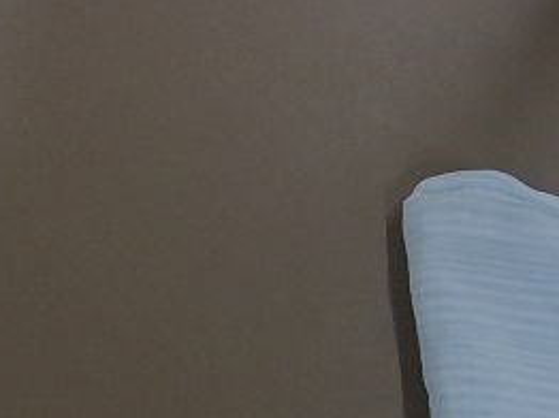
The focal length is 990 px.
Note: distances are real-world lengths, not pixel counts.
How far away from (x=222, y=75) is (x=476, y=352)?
0.15m

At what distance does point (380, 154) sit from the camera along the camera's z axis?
40.4 centimetres

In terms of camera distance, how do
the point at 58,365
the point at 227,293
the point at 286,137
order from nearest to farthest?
1. the point at 58,365
2. the point at 227,293
3. the point at 286,137

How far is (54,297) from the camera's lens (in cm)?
34.2

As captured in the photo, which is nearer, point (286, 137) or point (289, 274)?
point (289, 274)

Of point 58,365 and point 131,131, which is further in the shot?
point 131,131

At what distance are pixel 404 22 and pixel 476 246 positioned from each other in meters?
0.11

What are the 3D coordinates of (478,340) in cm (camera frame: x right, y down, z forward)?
(7.5, 5.0, 37.4)

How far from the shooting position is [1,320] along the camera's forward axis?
33.4 centimetres

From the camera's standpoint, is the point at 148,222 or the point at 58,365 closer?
the point at 58,365

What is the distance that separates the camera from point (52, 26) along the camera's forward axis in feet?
1.27

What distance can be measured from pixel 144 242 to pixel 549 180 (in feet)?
0.58

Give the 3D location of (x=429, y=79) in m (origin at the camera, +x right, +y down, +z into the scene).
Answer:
(0.064, -0.055, 0.426)

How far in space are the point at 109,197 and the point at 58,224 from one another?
2.2 cm

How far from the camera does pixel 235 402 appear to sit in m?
0.34

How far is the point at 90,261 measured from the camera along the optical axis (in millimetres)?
351

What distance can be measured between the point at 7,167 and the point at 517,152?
21.0 centimetres

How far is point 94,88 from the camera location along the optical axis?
0.38m

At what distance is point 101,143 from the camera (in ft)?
1.22

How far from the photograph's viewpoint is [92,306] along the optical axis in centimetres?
34.4

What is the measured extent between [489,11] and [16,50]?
0.687 ft

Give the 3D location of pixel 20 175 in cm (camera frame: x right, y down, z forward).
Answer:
(-9.4, -1.2, 35.7)

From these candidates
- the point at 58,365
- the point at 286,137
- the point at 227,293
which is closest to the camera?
the point at 58,365
